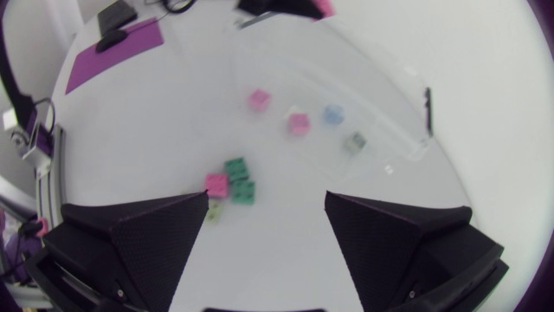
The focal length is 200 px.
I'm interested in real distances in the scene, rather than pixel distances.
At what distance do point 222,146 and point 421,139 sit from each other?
0.292m

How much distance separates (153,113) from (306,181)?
0.312 meters

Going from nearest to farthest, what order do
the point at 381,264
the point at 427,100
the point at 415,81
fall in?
the point at 381,264
the point at 427,100
the point at 415,81

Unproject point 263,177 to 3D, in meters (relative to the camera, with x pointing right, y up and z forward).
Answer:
(-0.009, -0.049, 0.307)

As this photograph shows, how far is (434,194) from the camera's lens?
340 millimetres

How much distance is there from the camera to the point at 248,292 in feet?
0.717

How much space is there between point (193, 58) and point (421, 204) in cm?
62.7

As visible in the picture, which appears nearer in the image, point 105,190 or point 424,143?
point 424,143

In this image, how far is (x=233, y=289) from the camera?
0.716ft

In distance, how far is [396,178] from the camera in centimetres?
34.4

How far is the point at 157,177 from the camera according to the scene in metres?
0.278

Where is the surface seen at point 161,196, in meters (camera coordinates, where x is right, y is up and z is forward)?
(-0.166, -0.078, 0.265)

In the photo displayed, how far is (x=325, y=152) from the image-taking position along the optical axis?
346 millimetres

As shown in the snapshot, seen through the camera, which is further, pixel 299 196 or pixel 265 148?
pixel 265 148

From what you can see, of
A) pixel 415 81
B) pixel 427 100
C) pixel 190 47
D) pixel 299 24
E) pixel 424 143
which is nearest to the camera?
pixel 424 143

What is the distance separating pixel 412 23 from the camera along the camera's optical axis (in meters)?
0.358

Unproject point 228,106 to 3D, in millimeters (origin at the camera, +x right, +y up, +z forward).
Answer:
(-78, 76, 363)

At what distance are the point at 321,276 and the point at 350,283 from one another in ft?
0.180

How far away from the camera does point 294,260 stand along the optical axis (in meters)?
0.251

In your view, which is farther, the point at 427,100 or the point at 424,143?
the point at 427,100

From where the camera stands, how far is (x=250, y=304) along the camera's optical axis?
0.209m

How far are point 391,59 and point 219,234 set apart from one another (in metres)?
0.382

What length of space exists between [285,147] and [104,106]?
411mm
